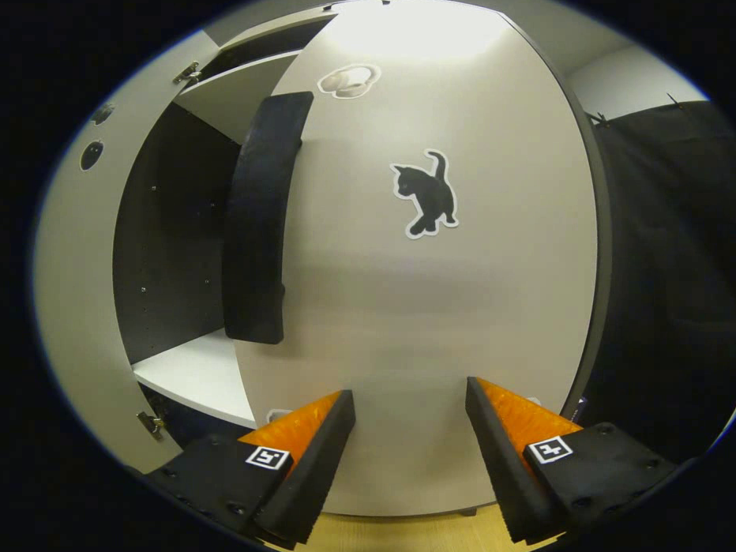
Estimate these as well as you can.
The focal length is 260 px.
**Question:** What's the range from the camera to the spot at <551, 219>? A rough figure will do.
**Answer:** Close to 12 cm.

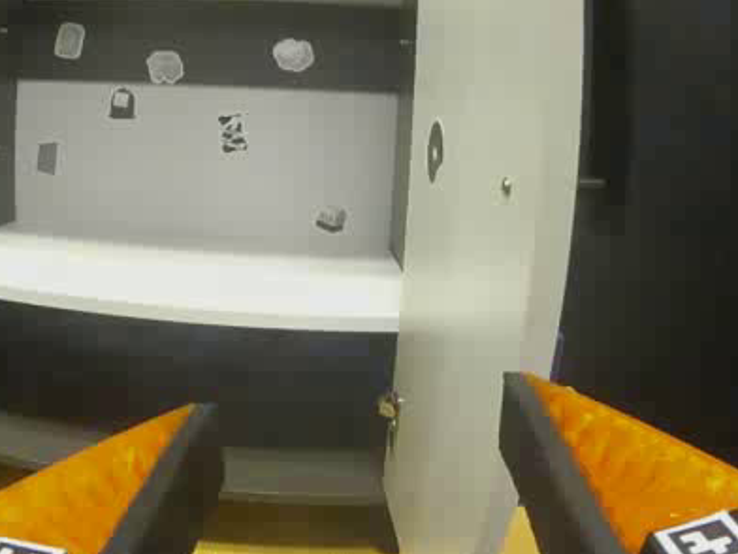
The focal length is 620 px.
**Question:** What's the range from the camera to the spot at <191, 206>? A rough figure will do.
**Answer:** Close to 70 cm.

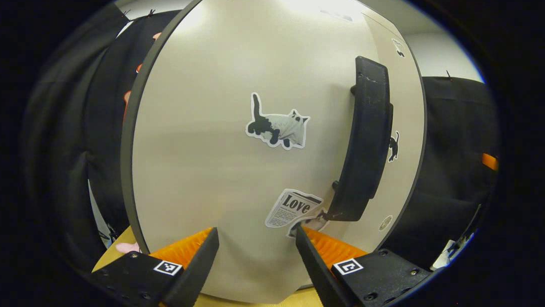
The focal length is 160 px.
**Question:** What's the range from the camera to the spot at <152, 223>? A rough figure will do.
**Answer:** Close to 14 cm.

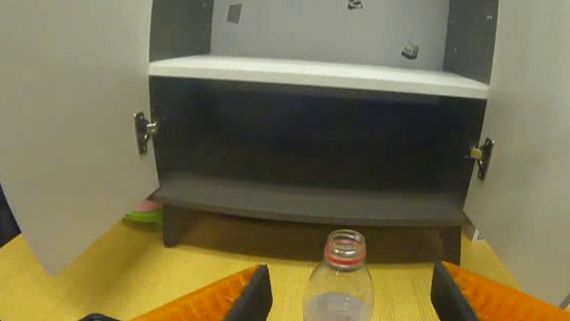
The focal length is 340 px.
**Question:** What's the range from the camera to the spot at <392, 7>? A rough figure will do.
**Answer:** Close to 57 cm.

